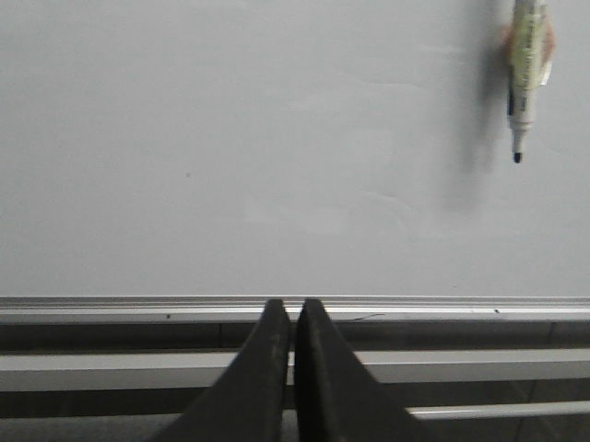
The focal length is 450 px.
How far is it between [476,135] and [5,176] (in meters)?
0.279

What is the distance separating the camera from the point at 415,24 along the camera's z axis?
256 mm

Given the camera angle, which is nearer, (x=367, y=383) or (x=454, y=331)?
(x=367, y=383)

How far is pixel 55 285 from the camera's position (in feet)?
0.946

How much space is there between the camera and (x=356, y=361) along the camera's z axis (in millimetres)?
83

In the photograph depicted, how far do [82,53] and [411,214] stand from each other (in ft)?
0.708

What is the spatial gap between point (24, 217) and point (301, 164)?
0.545 ft

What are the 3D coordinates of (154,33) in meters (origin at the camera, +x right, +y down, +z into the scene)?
(-0.074, -0.089, 0.241)

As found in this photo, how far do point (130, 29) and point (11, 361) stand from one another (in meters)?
0.235

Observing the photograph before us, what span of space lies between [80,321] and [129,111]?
14.3cm

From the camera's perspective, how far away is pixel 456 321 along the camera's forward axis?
0.339 m

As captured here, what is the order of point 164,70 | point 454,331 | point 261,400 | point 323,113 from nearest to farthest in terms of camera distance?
point 261,400 < point 164,70 < point 323,113 < point 454,331

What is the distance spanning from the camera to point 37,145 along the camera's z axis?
0.835 ft

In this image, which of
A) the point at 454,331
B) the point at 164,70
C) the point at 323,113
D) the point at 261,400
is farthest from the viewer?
the point at 454,331

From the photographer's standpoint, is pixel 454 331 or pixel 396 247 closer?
pixel 396 247

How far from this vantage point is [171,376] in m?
0.325

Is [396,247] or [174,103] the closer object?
[174,103]

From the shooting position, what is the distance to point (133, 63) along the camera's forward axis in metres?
0.245

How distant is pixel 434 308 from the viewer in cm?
33.2

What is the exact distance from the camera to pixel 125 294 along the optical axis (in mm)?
297

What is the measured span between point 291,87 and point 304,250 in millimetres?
107

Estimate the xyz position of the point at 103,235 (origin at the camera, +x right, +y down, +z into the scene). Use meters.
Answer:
(-0.117, 0.020, 0.279)

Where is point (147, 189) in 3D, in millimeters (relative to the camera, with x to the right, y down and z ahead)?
(-88, -8, 272)
